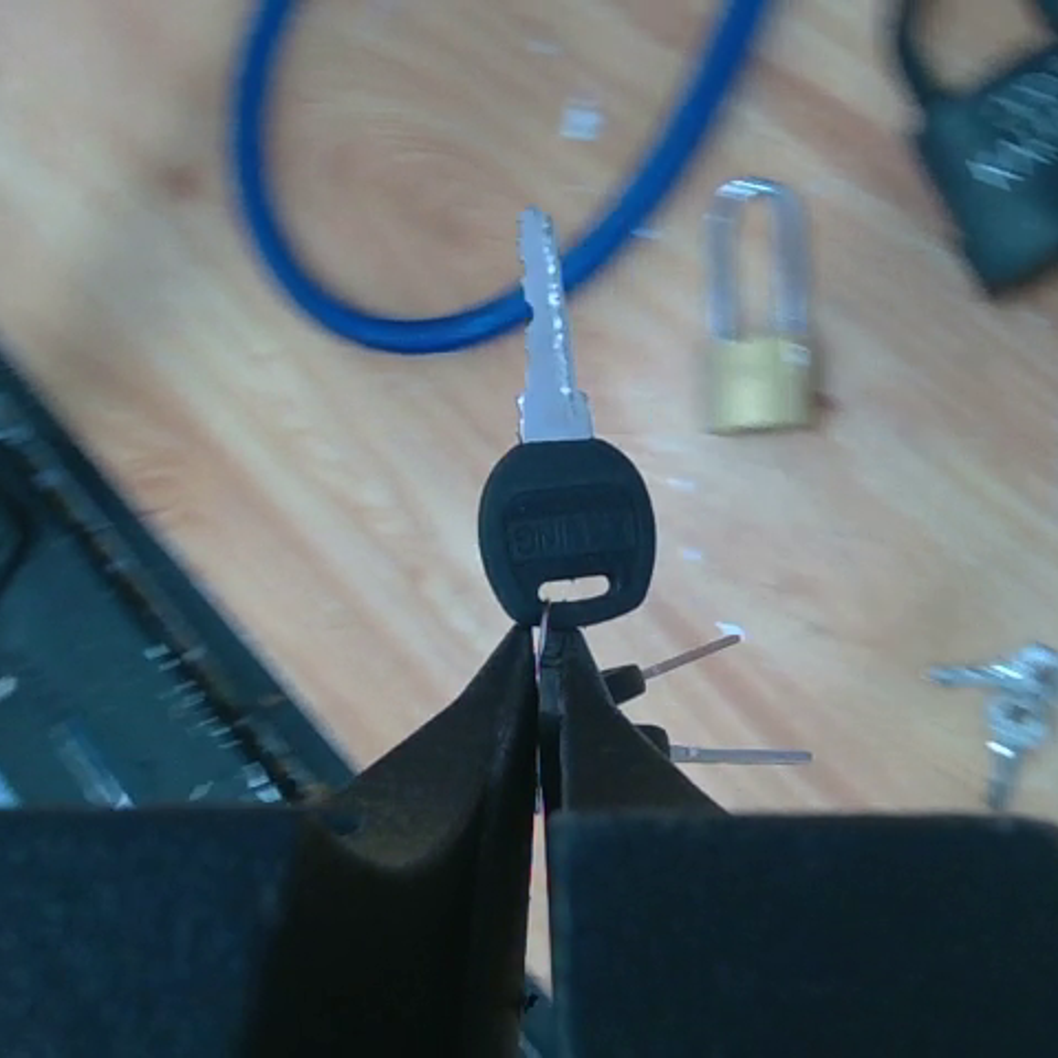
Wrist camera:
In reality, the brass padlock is 28mm wide.
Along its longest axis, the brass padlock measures 75mm.
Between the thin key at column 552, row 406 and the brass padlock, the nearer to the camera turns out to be the thin key.
